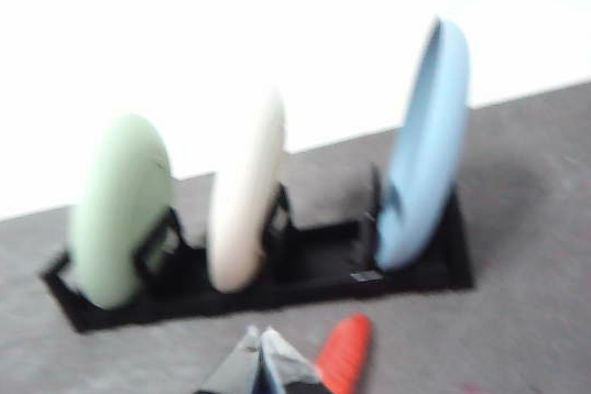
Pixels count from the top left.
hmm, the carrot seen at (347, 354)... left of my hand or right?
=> right
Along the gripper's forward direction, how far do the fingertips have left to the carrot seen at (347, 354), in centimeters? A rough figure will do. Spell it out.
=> eighteen centimetres
